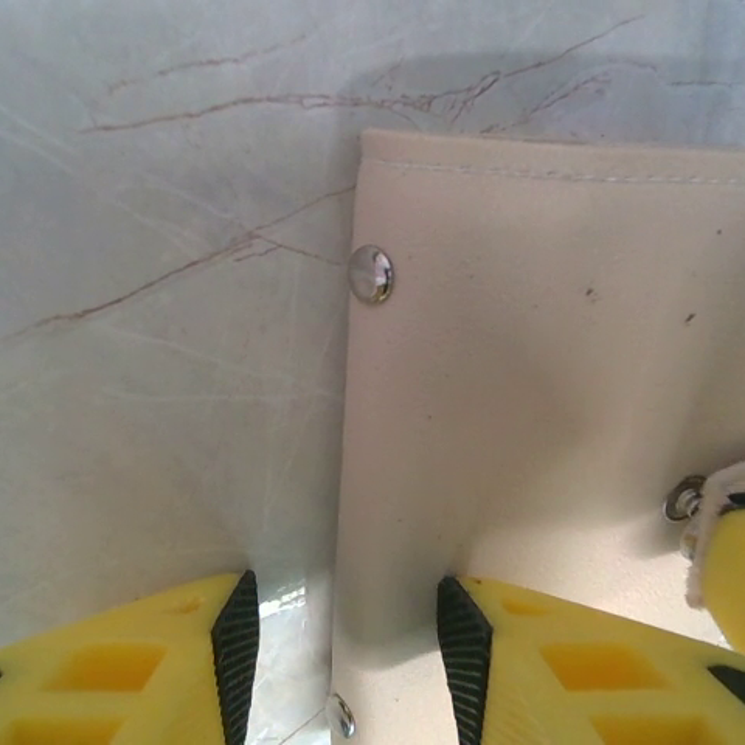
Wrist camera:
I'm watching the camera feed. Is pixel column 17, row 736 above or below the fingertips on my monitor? Pixel column 17, row 736 appears below the fingertips in the photo.
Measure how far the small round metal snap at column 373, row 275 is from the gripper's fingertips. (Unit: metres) 0.052 metres, roughly.
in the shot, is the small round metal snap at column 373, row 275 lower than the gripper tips No.
